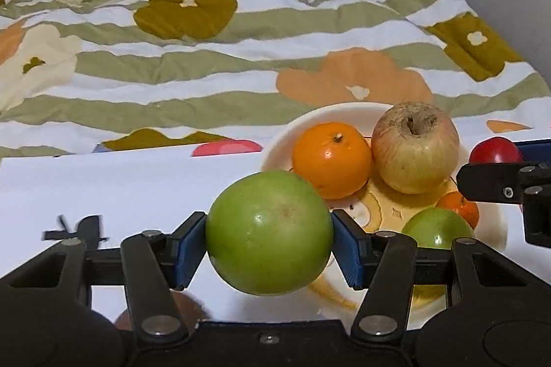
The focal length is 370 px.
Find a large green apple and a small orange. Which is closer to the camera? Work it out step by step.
Large green apple: at (268, 226), depth ≈ 12.1 cm
Small orange: at (330, 155), depth ≈ 25.9 cm
Depths: 12.1 < 25.9
Closer to the camera: large green apple
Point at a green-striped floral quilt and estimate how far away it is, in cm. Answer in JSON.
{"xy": [87, 59], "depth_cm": 69.7}
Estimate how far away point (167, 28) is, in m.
0.791
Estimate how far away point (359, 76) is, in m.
0.668
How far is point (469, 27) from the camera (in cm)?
77.1
